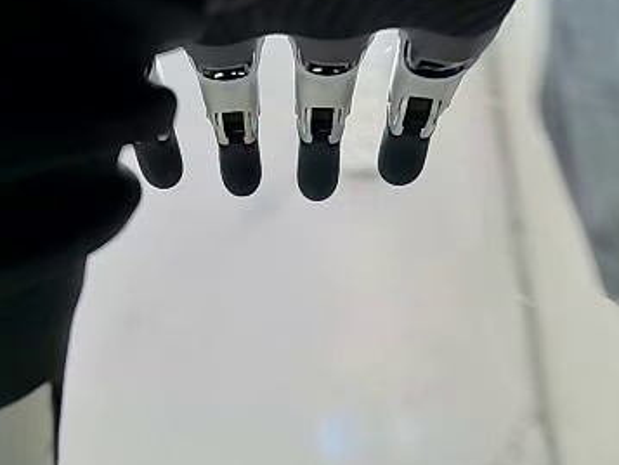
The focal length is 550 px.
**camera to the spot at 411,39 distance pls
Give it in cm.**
12.4

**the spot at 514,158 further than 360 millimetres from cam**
Yep

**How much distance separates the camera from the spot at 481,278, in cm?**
72.5

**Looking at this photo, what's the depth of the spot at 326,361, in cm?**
75.2

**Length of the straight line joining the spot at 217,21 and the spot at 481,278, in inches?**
26.9

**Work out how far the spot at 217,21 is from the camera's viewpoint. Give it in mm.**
89

